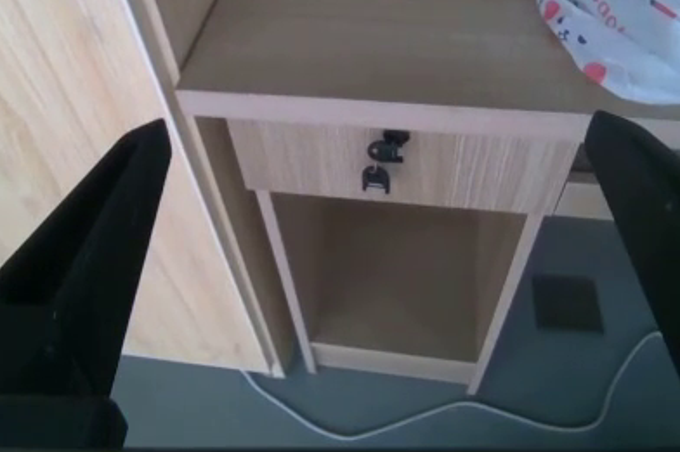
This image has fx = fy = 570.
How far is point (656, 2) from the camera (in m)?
0.37
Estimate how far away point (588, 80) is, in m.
0.43
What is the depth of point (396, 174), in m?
0.51
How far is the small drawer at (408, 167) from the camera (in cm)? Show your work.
Actual size ≈ 28.7 cm
Edge pixels: (237, 156), (565, 178)
Apparent size = √((565 - 237)² + (178 - 156)²) = 329 px
Distance from the camera = focal length × actual size / apparent size = 570 × 28.7 / 329 = 49.7 cm
